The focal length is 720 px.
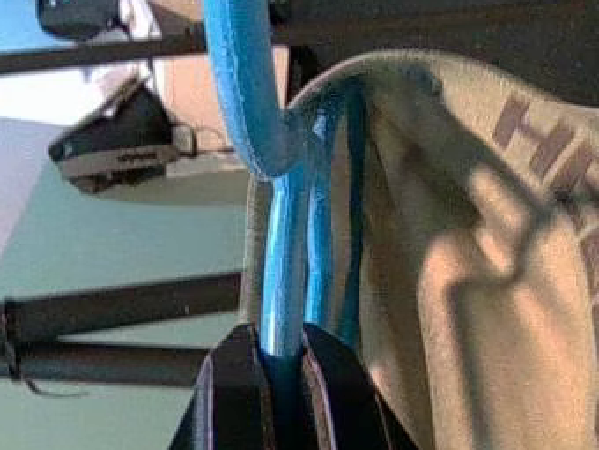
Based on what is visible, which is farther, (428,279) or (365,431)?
(428,279)

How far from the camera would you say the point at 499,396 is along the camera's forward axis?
0.138 metres

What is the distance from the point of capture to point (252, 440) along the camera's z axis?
0.078 metres

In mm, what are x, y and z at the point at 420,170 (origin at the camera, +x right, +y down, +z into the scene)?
(25, -12, 152)

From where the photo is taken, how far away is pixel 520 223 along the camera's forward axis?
0.142 m

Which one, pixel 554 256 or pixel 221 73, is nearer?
pixel 221 73

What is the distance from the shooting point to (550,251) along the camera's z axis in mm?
138

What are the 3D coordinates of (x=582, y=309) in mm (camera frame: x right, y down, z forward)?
(50, 15, 130)

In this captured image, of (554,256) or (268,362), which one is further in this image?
(554,256)

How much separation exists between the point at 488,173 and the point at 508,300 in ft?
0.085

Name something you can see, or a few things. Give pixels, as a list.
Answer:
- printed cloth [536, 362]

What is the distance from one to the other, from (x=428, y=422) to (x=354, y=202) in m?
0.046

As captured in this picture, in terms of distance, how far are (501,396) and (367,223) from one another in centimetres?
4.3

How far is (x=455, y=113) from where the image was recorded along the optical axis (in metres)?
0.142

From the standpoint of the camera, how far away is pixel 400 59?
13.6 cm

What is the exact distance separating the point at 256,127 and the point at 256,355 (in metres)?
0.032

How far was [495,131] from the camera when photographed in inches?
5.44

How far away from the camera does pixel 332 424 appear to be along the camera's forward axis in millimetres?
81
